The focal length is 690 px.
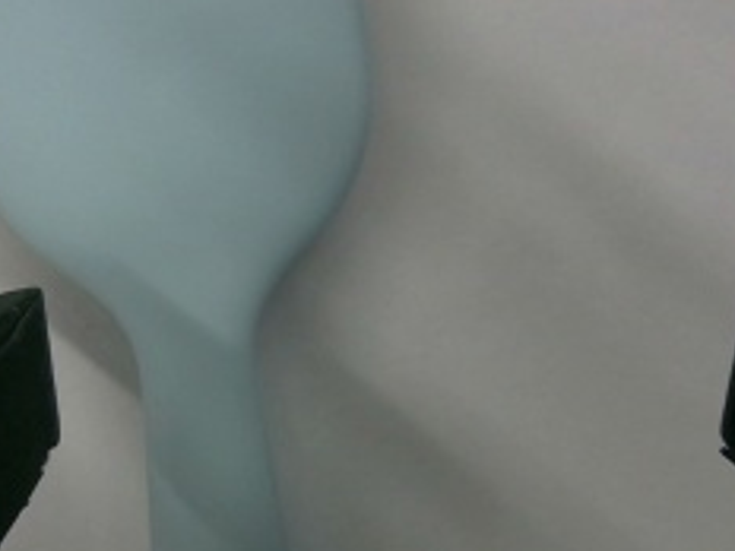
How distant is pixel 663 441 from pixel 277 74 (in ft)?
0.37

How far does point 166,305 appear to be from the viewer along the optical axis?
114mm

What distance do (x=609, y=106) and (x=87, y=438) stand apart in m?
0.14

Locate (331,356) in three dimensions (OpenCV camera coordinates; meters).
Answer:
(-0.008, 0.017, 0.149)

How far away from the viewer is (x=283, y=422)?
0.15 m

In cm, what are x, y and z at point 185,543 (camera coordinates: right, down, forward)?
(-3.1, 4.6, 11.6)

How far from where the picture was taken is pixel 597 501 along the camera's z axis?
152mm

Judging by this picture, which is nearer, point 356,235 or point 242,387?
point 242,387

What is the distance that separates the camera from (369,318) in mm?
150

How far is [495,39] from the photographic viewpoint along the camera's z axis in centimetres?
16.0

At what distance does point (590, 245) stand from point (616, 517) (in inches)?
2.34

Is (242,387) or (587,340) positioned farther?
(587,340)

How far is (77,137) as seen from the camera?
108 mm

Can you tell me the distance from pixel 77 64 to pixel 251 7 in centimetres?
3.0

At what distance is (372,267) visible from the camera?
0.497 feet

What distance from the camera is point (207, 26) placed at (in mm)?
113

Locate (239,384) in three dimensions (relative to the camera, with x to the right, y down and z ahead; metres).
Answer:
(-0.022, 0.019, 0.118)

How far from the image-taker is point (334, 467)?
0.15 meters

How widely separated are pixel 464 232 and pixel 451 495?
0.06 m

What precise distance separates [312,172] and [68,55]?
44 mm

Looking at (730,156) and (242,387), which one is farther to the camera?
(730,156)
